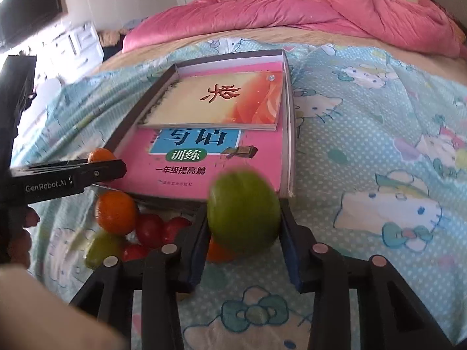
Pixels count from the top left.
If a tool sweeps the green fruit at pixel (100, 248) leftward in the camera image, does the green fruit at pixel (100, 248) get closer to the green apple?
No.
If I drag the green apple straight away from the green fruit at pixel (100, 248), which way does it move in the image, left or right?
Right.
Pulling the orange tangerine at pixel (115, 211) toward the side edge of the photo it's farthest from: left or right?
Right.
